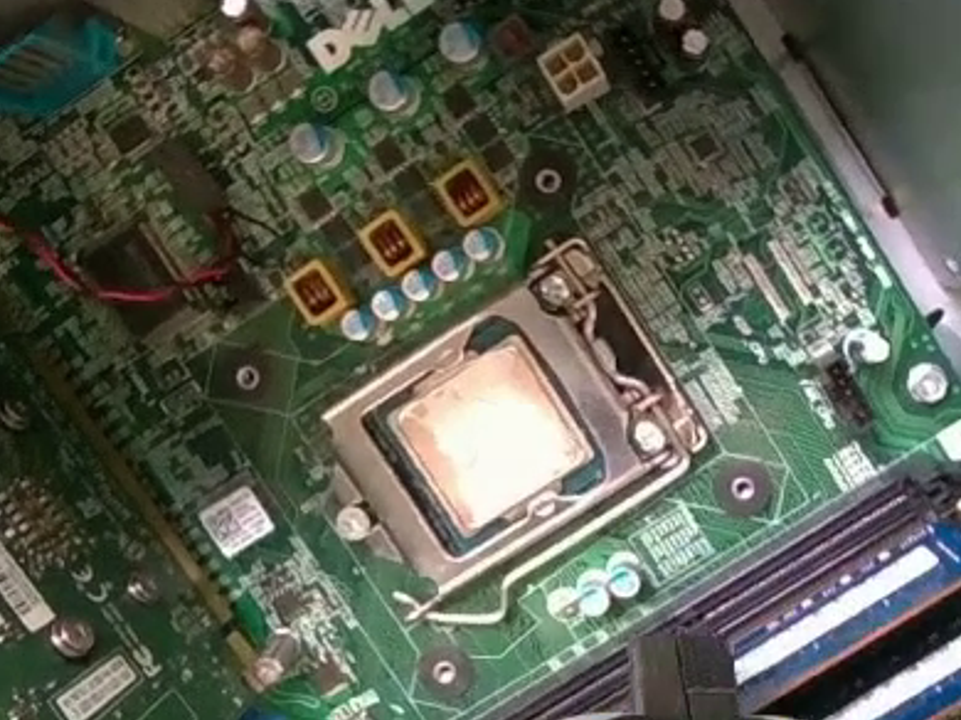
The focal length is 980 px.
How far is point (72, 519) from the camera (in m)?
0.177
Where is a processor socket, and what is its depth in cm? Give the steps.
Location: (538, 420)
Edges: (372, 531), (648, 341)
Apparent span = √((648 - 372)² + (531 - 341)²) = 335 px
True span ≈ 7.0 cm
Distance = focal length × true span / apparent span = 980 × 7.0 / 335 = 20.5 cm
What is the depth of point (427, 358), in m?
0.198
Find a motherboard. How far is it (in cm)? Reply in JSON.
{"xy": [528, 361], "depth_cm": 19.7}
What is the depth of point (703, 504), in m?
0.203
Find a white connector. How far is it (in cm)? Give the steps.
Location: (572, 65)
Edges: (560, 40), (590, 100)
Apparent span = √((590 - 560)² + (100 - 40)²) = 67 px
True span ≈ 1.2 cm
Distance = focal length × true span / apparent span = 980 × 1.2 / 67 = 17.6 cm
